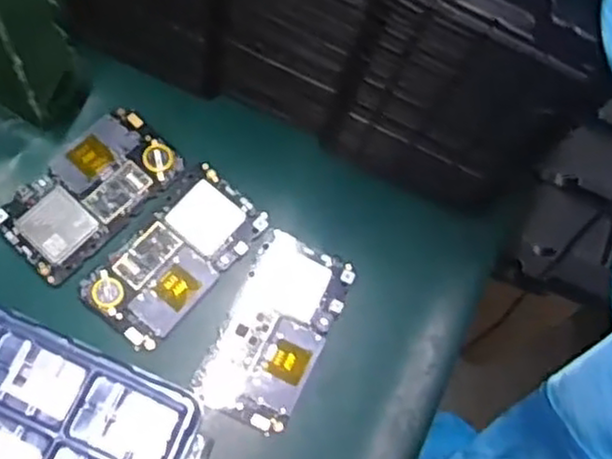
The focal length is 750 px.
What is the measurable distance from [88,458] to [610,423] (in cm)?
29.8

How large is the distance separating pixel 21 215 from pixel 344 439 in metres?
0.26

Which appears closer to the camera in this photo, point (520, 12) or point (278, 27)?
point (520, 12)

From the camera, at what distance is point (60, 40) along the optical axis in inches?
17.98

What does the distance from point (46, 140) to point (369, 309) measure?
0.25 metres

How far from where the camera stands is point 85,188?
1.650 feet

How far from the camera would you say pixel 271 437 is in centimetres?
46.5

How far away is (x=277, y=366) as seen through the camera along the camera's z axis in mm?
479

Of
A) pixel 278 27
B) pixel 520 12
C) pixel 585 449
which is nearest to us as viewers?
pixel 585 449

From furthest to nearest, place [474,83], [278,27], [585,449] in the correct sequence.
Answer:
[278,27]
[474,83]
[585,449]

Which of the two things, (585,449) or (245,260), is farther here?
(245,260)

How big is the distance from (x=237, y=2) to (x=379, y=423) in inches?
10.82

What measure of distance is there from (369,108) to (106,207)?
186 millimetres

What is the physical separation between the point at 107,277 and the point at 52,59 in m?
0.14

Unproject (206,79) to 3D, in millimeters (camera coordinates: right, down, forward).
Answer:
(-72, -106, 536)

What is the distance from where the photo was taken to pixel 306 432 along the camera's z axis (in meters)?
0.47

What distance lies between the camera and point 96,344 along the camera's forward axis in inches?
18.31

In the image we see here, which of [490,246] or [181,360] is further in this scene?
[490,246]

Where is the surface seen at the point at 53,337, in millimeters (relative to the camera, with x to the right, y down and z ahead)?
(-158, 68, 451)

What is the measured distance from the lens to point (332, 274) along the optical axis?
503 mm

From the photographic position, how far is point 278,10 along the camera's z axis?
1.451ft

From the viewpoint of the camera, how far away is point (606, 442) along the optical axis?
0.26 meters

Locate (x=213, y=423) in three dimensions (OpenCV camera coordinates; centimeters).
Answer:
(-5.9, 12.3, 46.4)
